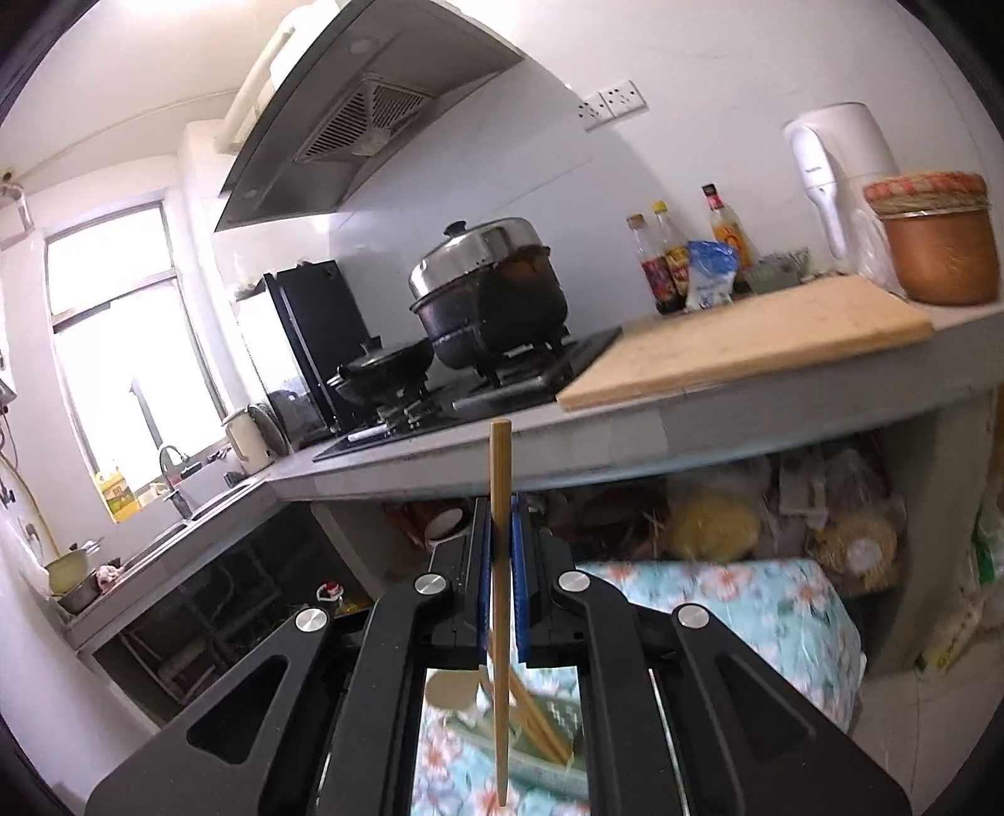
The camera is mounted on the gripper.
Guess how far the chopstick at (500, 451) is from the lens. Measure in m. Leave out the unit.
0.113
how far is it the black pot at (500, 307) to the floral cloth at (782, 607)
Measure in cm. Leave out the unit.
59.0
